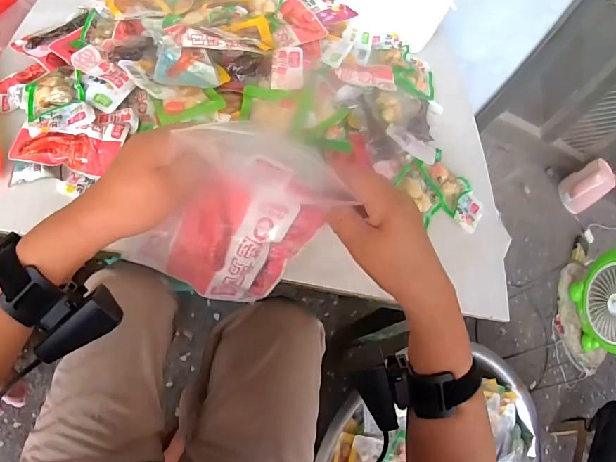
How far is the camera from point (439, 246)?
57.2cm

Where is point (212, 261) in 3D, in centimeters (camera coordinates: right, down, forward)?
(-7.8, 2.5, 34.7)

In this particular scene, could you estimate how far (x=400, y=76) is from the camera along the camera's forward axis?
0.697 meters

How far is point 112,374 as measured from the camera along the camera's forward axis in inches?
15.51

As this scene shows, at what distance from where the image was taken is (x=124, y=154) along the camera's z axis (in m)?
0.258

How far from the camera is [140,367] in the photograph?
42.4 cm

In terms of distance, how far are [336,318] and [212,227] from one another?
0.733m

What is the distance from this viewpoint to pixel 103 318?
0.892 ft

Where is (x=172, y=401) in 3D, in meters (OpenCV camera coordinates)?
(-0.273, 0.355, 0.811)

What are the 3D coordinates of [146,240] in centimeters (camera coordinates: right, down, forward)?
(-14.1, 0.7, 36.0)

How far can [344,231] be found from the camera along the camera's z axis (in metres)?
0.298

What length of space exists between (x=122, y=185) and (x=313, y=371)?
34.6 cm

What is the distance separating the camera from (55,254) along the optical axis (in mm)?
235

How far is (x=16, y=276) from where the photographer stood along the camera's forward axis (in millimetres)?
223

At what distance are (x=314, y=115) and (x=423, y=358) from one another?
1.155 feet
